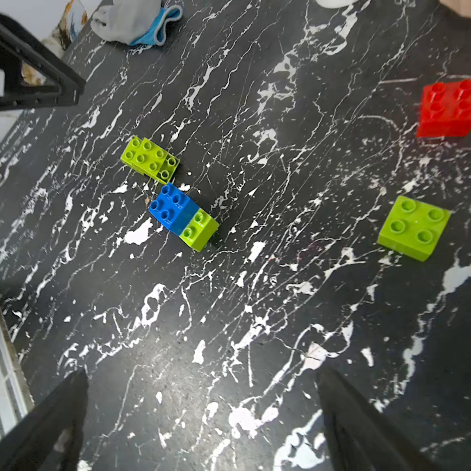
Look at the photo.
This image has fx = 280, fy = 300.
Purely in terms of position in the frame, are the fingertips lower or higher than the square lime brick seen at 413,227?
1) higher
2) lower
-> 2
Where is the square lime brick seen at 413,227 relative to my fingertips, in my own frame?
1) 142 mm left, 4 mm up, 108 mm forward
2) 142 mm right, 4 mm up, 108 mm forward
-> 2
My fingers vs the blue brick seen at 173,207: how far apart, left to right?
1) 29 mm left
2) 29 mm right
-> 1
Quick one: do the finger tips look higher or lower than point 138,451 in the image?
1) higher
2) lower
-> 1
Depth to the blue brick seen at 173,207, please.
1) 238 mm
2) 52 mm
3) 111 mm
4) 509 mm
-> 1
